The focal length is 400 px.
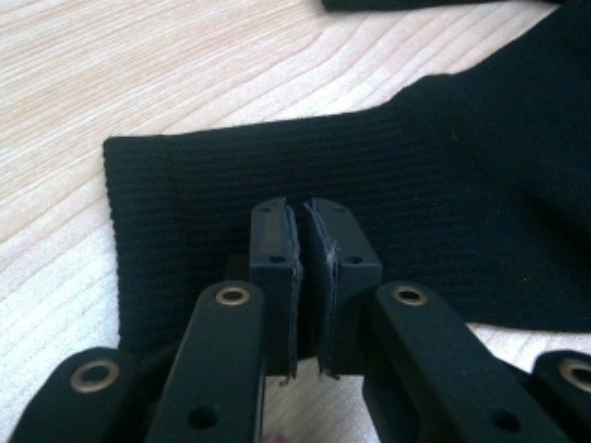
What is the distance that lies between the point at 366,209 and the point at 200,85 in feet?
0.258

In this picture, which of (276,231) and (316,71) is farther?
(316,71)

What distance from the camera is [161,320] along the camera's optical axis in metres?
0.087

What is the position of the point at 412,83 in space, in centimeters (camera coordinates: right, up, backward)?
(4.3, 5.1, -15.2)

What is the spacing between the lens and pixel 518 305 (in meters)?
0.100

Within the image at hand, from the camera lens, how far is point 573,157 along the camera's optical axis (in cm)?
14.1

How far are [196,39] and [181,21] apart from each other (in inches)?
0.50

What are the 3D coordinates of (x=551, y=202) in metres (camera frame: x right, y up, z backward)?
(0.069, 0.005, -0.114)

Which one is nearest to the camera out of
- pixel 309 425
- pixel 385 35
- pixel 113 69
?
pixel 309 425

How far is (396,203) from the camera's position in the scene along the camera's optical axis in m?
0.109

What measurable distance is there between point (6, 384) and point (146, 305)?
0.144 ft

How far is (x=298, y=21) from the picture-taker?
16.3cm

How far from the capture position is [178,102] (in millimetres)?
138

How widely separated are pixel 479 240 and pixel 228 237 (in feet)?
0.208

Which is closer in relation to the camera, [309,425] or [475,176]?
[309,425]

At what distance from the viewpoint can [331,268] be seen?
77mm

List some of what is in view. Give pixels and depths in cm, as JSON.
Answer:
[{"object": "sock", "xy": [440, 185], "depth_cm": 11.5}]

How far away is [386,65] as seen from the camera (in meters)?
0.156
